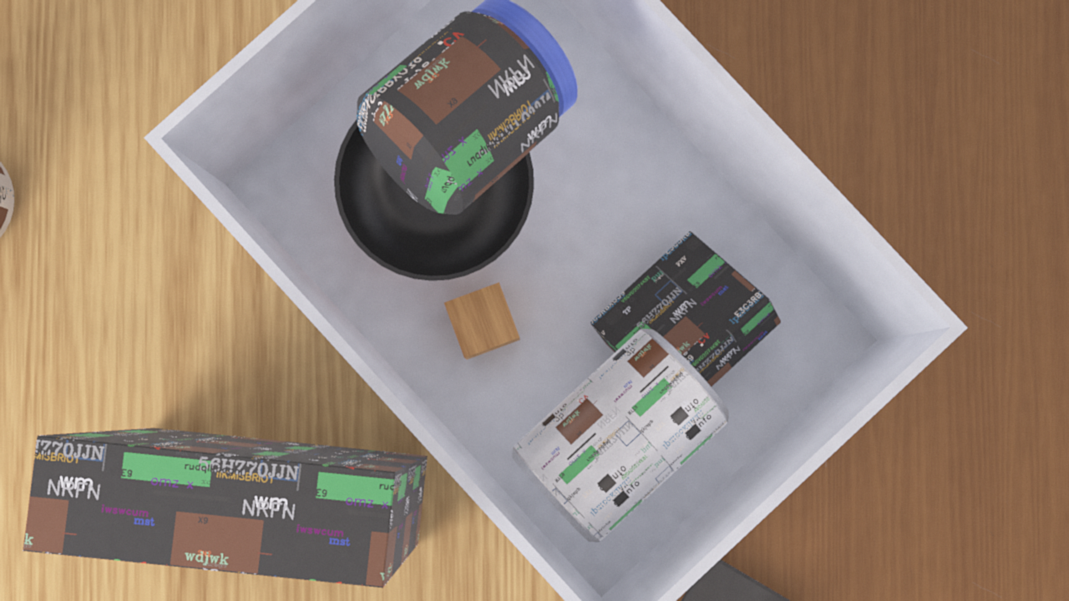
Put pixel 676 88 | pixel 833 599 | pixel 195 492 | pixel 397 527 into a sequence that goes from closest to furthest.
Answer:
pixel 195 492 < pixel 397 527 < pixel 676 88 < pixel 833 599

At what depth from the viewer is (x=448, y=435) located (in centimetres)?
89.7

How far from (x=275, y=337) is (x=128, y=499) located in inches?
9.64

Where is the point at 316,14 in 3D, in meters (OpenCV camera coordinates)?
(-0.123, -0.162, 0.815)

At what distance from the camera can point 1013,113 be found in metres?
0.966

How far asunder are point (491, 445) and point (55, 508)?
308 mm

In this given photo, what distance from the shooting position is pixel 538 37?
2.550 feet

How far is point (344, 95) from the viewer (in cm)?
96.0

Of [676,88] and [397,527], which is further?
[676,88]

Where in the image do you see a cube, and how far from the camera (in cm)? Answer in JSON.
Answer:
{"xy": [482, 320], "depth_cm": 91.2}

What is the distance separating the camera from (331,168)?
3.140 feet

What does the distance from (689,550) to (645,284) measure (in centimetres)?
18.1

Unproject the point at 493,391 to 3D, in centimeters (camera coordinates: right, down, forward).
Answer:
(-2.7, 5.9, 94.7)

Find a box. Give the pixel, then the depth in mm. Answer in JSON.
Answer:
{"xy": [226, 504], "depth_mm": 721}

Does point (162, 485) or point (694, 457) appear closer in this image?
point (162, 485)

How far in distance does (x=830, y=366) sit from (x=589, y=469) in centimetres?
22.6

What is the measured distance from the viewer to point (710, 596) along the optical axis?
3.045 feet

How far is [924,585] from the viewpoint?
94.4 cm

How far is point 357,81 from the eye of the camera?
37.84 inches
